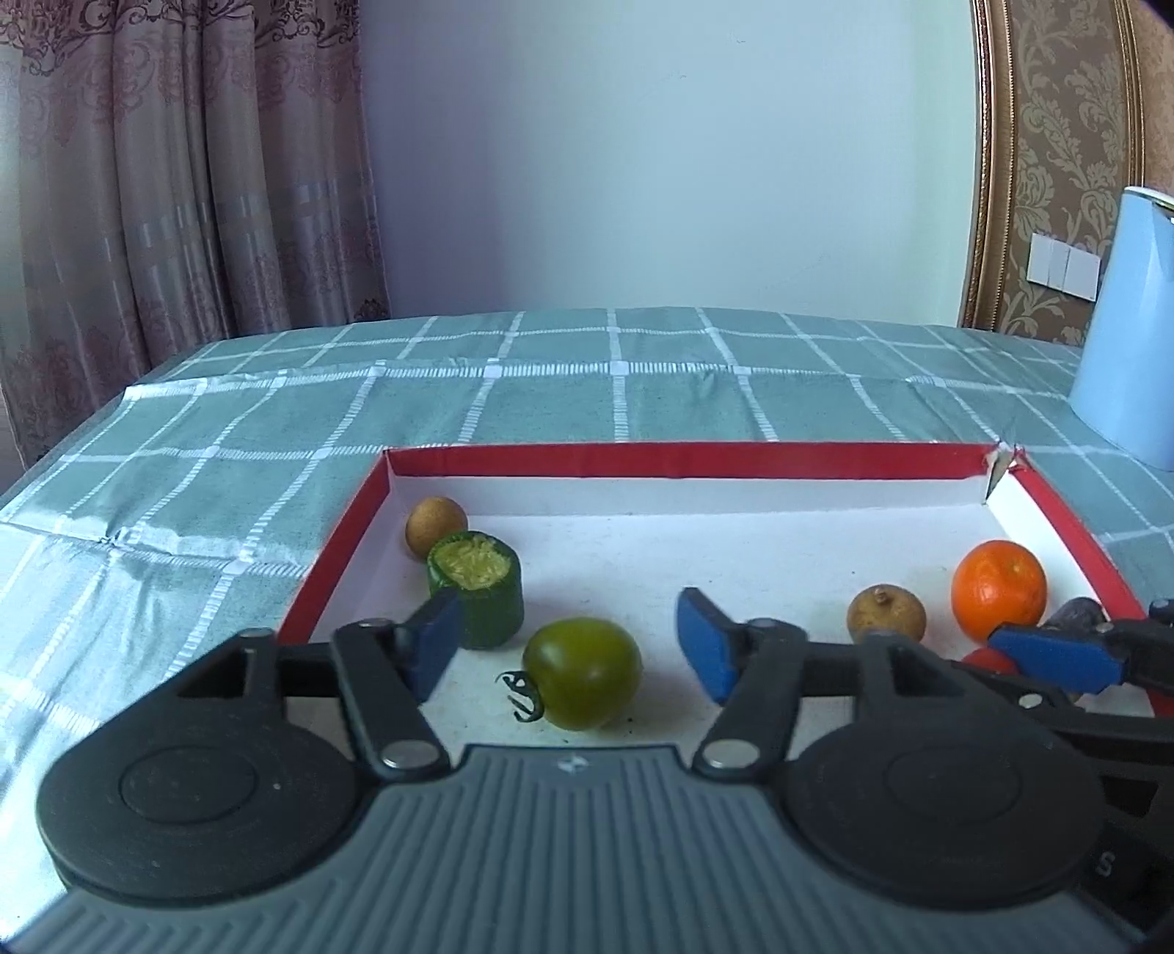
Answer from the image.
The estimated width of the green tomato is 1.2 inches.
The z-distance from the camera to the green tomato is 5.6 inches.
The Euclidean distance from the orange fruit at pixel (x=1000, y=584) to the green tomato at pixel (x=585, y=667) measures 6.2 inches.
